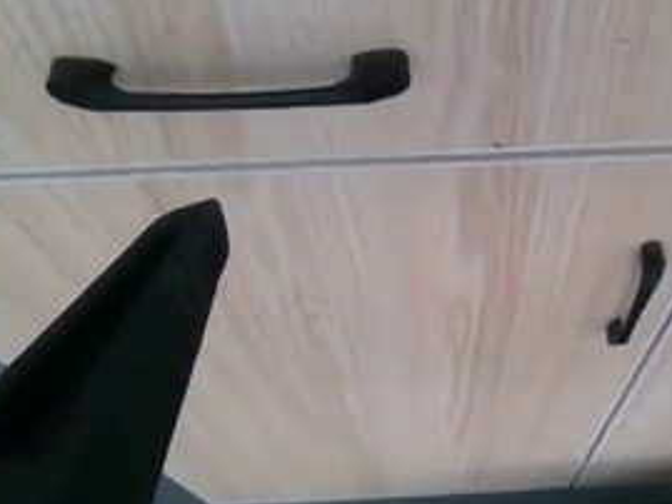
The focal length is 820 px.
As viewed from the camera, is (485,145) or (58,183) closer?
(485,145)

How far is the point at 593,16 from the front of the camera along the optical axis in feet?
0.926

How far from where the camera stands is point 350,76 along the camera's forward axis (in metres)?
0.305

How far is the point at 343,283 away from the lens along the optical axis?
47.4 centimetres

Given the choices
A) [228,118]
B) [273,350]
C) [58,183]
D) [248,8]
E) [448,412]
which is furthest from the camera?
[448,412]

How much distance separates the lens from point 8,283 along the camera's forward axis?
48.1cm

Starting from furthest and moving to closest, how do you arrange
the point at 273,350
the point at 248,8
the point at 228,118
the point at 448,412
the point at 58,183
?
the point at 448,412
the point at 273,350
the point at 58,183
the point at 228,118
the point at 248,8

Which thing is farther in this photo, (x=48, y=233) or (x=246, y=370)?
(x=246, y=370)

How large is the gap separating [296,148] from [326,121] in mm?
23

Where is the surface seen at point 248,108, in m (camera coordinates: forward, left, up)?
(0.309, 0.029, 0.052)

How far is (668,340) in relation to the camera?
21.53 inches

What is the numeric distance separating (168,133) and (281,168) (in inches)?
1.93

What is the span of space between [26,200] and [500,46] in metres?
0.231

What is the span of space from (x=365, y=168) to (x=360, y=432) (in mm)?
424

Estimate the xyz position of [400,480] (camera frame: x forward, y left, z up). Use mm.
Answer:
(914, -75, -254)

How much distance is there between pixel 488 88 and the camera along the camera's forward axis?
320 mm

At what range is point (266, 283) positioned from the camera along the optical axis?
1.561 ft

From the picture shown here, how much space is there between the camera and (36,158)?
14.74 inches

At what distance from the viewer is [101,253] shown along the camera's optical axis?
44.9cm

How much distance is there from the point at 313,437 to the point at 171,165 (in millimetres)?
430

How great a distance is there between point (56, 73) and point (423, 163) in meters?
0.147

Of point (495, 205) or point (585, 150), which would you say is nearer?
point (585, 150)

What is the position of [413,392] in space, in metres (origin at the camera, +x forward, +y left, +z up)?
(0.646, -0.063, -0.111)
